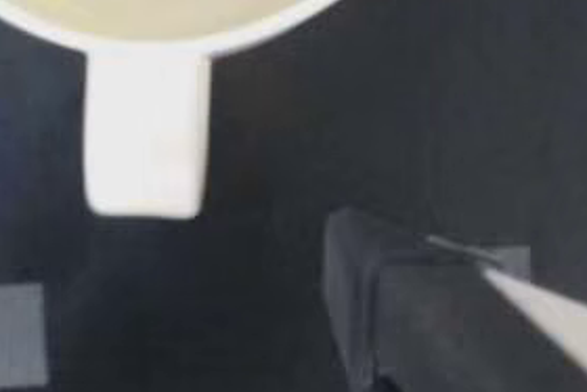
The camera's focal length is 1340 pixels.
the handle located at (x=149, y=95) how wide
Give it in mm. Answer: The handle located at (x=149, y=95): about 16 mm.
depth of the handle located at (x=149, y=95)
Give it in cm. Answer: 17.7 cm.
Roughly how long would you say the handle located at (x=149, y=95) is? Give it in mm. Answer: Probably 23 mm.
